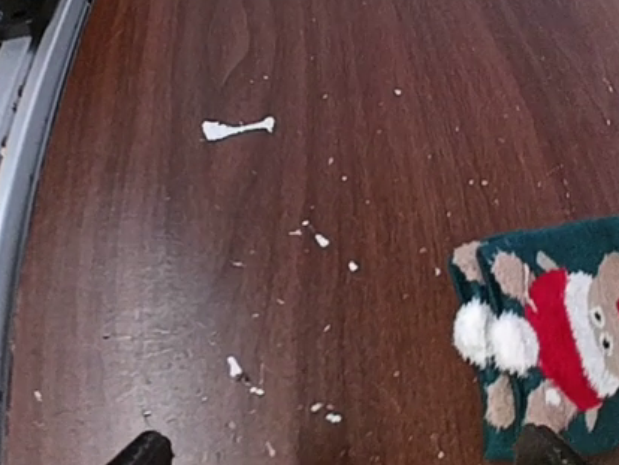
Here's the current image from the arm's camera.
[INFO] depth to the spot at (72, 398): 16.9 cm
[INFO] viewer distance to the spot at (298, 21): 24.6 cm
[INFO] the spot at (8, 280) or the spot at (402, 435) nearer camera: The spot at (402, 435)
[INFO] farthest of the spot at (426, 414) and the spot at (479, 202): The spot at (479, 202)
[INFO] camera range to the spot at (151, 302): 18.5 cm
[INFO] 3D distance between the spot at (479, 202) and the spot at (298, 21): 13.2 cm
